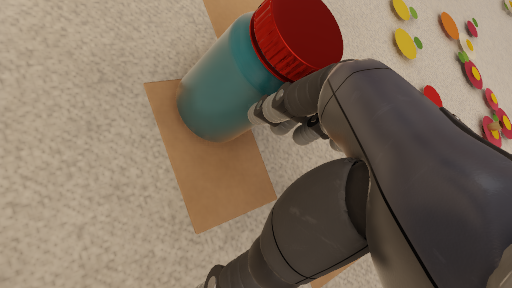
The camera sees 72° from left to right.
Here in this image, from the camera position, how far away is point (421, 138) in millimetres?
88

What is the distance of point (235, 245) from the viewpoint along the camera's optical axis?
0.957 ft

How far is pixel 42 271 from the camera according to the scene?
213 millimetres

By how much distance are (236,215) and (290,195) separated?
19.8 centimetres

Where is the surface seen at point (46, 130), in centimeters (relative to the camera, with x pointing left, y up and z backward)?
(14.0, 0.9, -23.8)

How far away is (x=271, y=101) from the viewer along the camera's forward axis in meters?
0.189

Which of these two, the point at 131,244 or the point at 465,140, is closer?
the point at 465,140

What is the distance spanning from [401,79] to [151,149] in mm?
206

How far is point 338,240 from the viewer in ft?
0.322

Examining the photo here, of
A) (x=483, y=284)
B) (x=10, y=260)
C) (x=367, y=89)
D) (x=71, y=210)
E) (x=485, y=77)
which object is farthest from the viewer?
(x=485, y=77)

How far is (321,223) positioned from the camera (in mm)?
99

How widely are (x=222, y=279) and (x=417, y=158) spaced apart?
0.092 m

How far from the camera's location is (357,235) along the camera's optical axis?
0.096 metres

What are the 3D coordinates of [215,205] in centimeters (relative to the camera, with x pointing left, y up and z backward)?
(3.3, -5.1, -29.1)

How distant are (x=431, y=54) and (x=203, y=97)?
51.5 centimetres

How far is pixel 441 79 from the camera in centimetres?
61.3

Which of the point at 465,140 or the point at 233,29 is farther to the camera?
the point at 233,29

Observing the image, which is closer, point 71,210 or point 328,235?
point 328,235

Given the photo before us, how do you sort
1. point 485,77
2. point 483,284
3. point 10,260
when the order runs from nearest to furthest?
point 483,284
point 10,260
point 485,77

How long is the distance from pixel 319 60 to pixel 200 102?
98mm

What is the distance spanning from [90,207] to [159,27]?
0.546 ft

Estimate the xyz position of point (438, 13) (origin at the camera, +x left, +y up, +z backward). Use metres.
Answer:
(-0.359, 0.257, -0.697)

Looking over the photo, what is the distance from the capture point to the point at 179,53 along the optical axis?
0.318 m
